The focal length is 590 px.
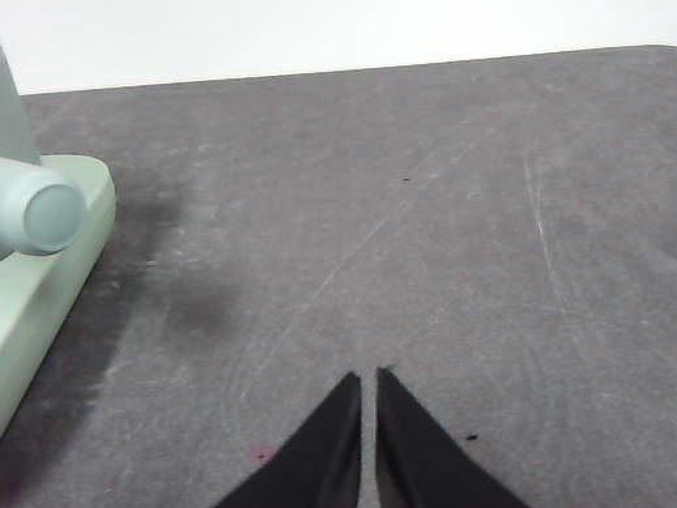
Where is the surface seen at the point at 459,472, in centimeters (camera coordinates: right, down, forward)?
(1.7, 3.0, 8.2)

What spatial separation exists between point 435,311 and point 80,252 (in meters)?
0.193

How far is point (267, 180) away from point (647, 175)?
0.953 ft

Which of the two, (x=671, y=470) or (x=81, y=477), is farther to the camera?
(x=81, y=477)

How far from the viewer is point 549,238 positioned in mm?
374

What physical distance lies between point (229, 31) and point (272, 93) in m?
0.093

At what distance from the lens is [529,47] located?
682mm

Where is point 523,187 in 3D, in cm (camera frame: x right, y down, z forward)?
(13.8, -5.0, 43.3)

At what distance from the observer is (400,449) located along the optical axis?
89 mm

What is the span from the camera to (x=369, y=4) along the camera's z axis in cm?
65.4

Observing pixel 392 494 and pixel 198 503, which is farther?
pixel 198 503

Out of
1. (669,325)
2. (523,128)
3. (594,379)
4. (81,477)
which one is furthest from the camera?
(523,128)

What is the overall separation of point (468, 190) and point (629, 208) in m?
0.111

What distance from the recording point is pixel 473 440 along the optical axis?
25.1 cm

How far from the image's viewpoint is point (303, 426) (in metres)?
0.098

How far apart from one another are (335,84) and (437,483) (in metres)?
0.623

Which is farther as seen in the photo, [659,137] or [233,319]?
[659,137]

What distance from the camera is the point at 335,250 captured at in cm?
38.2

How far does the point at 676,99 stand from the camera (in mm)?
555

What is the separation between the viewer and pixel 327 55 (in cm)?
68.4

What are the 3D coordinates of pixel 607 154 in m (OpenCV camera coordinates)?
(0.217, -0.080, 0.468)

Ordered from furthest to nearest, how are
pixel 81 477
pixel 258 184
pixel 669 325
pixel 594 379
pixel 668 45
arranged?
pixel 668 45, pixel 258 184, pixel 669 325, pixel 594 379, pixel 81 477

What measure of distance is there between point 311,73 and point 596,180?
0.378 meters
